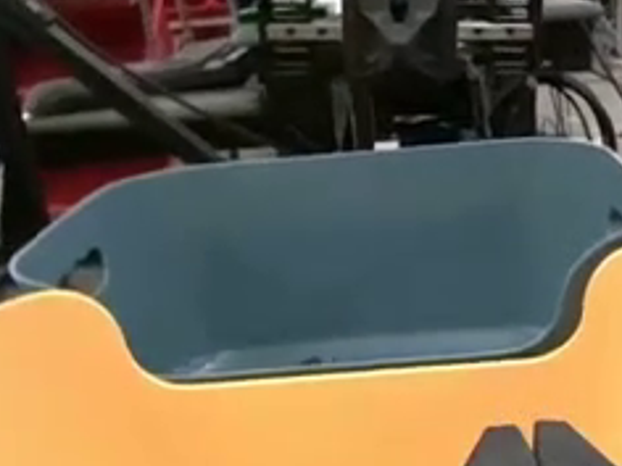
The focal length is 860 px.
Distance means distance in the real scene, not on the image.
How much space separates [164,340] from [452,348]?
167 millimetres

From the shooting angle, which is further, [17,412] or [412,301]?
[412,301]

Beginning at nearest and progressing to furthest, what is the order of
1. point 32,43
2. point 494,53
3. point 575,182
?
1. point 575,182
2. point 494,53
3. point 32,43

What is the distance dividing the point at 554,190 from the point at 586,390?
189 mm

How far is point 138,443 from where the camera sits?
0.32 m

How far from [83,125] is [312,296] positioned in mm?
708

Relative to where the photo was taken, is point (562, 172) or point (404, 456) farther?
point (562, 172)

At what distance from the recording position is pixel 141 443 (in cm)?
31.9

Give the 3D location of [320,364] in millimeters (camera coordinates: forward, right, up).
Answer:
(493, 6, -76)

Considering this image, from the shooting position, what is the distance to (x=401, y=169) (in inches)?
18.83

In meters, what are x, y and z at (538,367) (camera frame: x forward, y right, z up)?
(0.288, 0.079, -0.047)

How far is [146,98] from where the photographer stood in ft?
2.47

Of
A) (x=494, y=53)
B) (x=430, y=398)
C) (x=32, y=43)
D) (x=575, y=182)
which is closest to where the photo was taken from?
(x=430, y=398)

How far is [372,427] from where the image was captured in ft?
0.98

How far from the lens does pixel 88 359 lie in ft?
1.03

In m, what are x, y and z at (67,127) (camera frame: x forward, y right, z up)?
(1.134, -0.298, 0.128)

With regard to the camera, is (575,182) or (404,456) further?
(575,182)

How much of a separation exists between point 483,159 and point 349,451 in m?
0.22

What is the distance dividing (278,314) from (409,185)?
0.11 metres

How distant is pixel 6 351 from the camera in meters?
0.30

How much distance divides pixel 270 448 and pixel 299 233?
20.6 centimetres

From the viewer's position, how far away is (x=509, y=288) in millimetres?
484

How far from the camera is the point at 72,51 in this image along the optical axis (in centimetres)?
74.1
